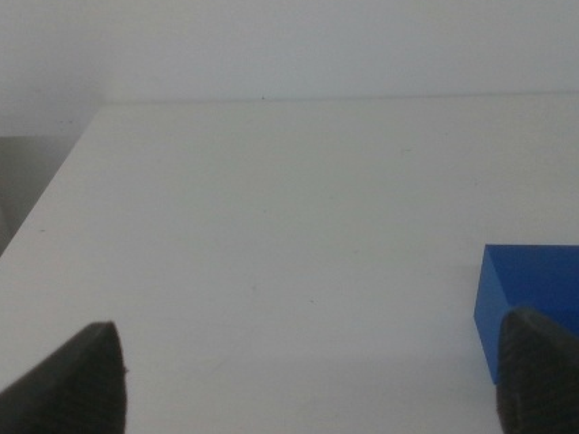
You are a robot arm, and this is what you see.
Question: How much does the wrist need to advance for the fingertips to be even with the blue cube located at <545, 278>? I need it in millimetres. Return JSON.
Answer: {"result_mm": 165}

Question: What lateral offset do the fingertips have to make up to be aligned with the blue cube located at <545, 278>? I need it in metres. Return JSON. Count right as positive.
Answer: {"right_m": 0.117}

